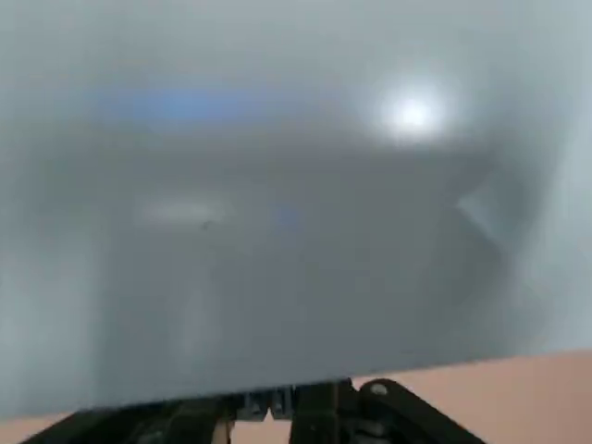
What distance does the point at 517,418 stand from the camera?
0.404 metres

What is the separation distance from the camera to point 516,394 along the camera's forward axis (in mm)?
401

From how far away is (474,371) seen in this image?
400 millimetres

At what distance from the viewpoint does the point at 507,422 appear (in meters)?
0.406

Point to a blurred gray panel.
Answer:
[296,203]

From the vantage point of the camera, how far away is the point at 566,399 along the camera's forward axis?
398mm

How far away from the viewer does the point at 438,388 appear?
40.5 centimetres

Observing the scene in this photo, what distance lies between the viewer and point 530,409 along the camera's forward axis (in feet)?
1.319
